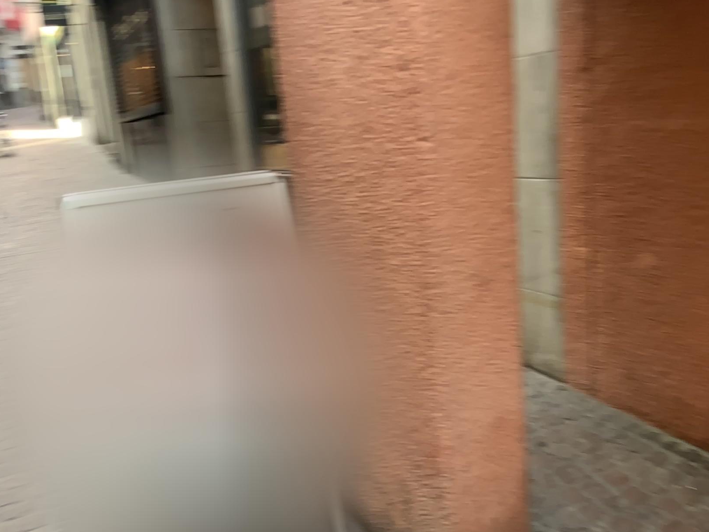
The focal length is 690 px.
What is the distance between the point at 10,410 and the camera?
3244mm

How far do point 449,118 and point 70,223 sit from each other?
1.09 m

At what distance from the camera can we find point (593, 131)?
2.56 m

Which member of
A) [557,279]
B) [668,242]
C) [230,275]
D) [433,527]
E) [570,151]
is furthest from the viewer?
[557,279]

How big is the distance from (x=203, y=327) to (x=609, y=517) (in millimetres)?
1382

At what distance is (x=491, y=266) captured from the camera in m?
1.79

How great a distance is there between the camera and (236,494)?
241 centimetres

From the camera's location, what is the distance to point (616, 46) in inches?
94.8

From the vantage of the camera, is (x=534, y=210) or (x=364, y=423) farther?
(x=534, y=210)

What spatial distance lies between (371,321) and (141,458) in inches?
30.5

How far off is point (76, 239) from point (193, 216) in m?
0.33

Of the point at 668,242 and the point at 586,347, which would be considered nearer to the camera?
the point at 668,242

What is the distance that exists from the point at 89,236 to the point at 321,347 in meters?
0.74

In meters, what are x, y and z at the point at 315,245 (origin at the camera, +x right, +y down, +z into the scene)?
(-0.11, -0.06, 2.02)

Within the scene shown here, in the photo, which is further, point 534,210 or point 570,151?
point 534,210

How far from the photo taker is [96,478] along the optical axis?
102 inches

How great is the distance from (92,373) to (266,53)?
105cm

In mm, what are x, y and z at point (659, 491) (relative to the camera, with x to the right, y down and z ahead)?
(993, 736, 2245)

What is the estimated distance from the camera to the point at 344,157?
1785mm

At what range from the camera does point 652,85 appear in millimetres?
2337

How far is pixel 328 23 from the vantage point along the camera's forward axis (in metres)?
1.73

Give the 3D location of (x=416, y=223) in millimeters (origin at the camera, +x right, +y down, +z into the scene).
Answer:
(149, -102, 1662)

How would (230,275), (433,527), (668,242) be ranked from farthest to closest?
1. (668,242)
2. (230,275)
3. (433,527)
